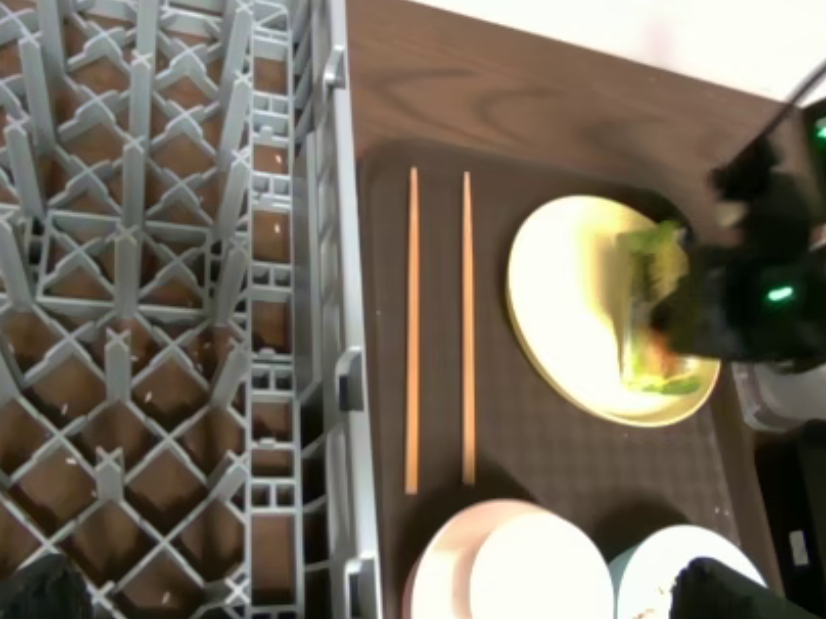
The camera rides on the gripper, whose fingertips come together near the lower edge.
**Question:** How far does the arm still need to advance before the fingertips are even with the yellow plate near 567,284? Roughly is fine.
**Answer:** The yellow plate near 567,284 is 40 centimetres ahead.

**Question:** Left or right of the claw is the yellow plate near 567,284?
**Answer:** From what I can see, right.

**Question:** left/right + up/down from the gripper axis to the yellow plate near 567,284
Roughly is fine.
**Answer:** It's 15 centimetres to the right and 10 centimetres down in the gripper's frame.

